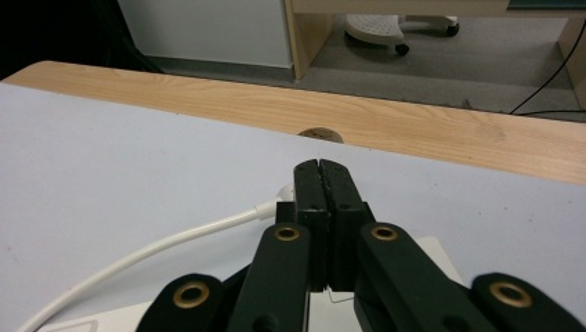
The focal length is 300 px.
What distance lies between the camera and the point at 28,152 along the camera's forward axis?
30.4 cm

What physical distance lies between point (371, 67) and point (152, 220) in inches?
57.65

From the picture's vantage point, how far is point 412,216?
0.645 ft

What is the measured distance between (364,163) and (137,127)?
232mm

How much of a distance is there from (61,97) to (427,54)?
1573mm

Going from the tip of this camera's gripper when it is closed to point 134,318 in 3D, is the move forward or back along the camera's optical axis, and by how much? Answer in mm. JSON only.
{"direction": "forward", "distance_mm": 37}

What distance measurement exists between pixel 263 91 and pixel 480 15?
1.055 metres

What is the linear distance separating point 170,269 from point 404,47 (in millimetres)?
1610

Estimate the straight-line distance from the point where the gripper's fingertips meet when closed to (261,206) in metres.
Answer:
0.079

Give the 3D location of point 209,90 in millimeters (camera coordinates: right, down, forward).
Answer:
(-106, -96, 385)

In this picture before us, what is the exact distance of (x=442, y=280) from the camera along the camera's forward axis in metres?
0.055

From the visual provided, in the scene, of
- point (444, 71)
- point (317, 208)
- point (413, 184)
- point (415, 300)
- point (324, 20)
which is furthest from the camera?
point (324, 20)

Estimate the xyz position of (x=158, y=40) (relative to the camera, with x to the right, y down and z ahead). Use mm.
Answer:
(-670, -623, 1492)

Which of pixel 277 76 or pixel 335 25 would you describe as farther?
pixel 335 25

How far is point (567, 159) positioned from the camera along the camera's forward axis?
0.780ft

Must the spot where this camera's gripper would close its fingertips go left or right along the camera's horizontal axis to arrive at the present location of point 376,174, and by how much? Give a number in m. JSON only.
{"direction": "right", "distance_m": 0.054}

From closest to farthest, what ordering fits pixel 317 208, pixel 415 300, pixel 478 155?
pixel 415 300 → pixel 317 208 → pixel 478 155

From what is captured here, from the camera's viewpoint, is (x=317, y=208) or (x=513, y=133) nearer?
(x=317, y=208)

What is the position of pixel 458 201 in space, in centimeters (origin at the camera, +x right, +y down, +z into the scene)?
(11.1, 2.4, 20.0)

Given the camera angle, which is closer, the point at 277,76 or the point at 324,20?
the point at 277,76

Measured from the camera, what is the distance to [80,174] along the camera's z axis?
0.886 feet

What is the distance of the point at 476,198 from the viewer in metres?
0.200

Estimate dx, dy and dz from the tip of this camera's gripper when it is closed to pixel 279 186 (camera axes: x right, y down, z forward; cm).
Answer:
(-1.8, 0.9, 11.7)

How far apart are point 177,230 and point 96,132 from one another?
0.180 meters

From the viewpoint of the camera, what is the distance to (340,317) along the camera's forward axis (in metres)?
0.138

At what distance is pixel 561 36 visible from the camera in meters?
1.436

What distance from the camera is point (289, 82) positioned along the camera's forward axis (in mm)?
1476
